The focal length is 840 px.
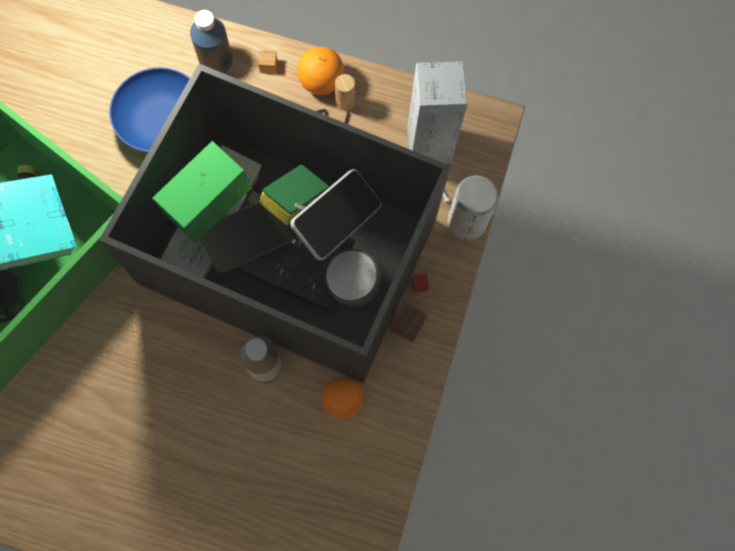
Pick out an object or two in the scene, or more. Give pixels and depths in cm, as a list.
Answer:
- cube [408,322]: 130.7 cm
- sponge [292,193]: 122.8 cm

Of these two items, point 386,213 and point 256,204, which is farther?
point 386,213

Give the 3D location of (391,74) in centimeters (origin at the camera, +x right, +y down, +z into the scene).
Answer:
(4.3, -35.5, 148.0)

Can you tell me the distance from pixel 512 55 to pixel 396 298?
1.401 meters

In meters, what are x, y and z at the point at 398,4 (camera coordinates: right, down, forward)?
(0.090, -0.788, 2.444)

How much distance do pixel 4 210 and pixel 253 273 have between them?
376 mm

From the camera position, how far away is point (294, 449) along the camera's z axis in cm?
128.9

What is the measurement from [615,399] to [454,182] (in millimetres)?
970

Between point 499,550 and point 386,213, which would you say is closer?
point 386,213

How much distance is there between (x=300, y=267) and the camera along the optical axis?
4.285 ft

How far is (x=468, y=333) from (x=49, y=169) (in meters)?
1.144

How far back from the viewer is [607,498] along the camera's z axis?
6.730ft

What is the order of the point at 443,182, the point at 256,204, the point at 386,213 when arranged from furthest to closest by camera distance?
the point at 386,213, the point at 256,204, the point at 443,182

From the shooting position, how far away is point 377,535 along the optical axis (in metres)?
1.255

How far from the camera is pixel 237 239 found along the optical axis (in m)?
1.260

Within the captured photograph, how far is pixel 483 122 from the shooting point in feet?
4.778

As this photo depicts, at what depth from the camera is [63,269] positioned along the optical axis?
1241mm

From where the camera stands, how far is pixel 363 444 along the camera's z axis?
1.294 metres
